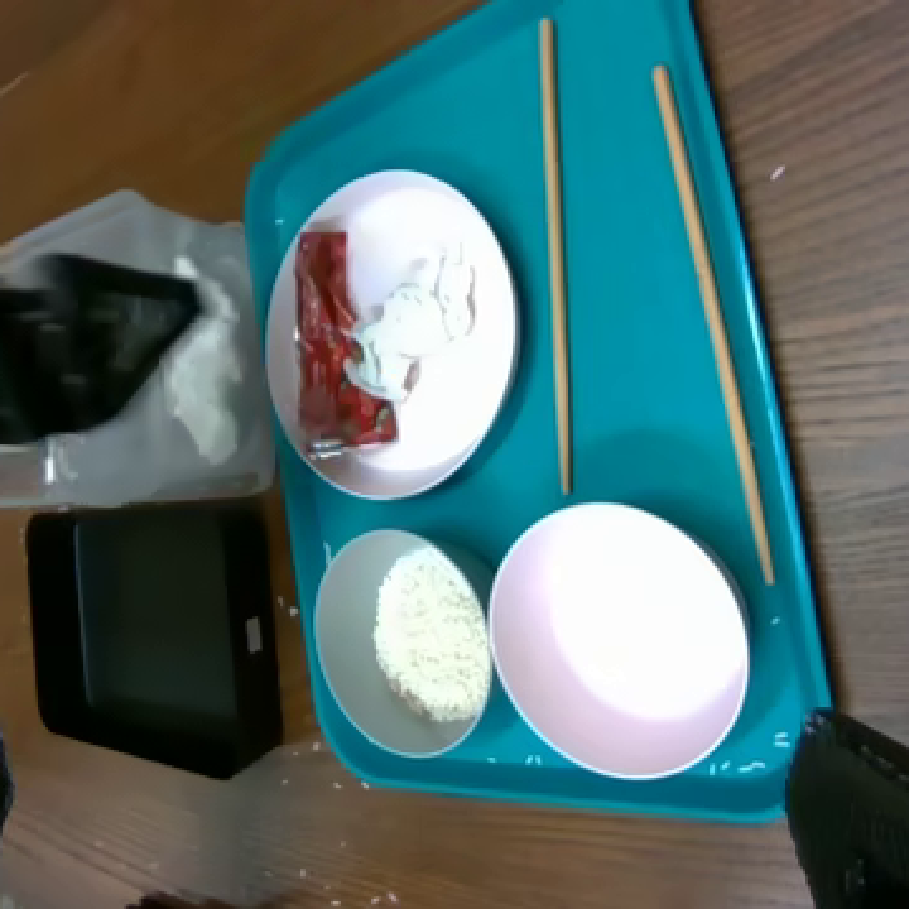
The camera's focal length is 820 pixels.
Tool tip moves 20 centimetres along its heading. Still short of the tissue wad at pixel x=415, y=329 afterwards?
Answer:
yep
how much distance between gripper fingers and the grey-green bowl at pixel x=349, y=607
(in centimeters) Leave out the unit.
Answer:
39.8
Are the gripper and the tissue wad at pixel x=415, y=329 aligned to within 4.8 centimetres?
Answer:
nope
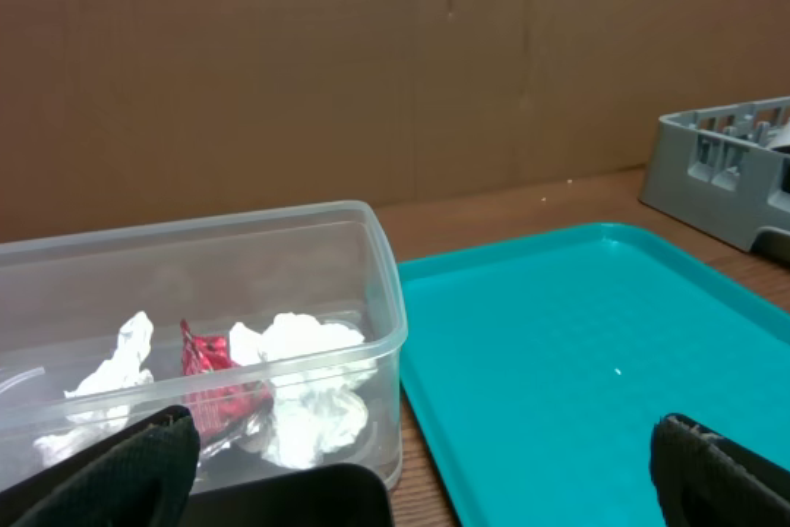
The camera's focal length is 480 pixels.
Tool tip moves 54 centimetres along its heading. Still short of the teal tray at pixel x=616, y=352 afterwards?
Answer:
nope
